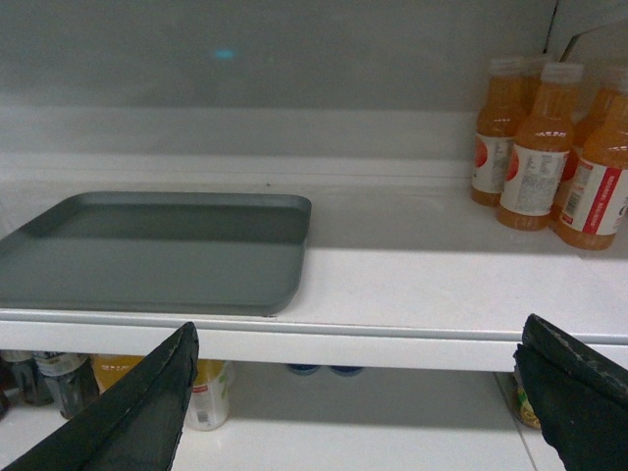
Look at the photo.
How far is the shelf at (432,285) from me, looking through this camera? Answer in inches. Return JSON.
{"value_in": 15.6}
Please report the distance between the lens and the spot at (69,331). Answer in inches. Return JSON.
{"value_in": 13.8}
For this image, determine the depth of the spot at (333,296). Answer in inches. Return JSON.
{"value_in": 14.9}
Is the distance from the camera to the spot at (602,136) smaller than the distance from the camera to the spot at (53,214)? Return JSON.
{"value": true}
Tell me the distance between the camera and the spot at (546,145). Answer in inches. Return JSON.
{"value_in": 17.6}
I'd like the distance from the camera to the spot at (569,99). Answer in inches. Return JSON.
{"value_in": 17.2}
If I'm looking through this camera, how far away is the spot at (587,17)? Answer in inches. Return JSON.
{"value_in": 17.7}
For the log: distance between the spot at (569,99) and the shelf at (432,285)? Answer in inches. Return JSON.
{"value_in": 10.5}
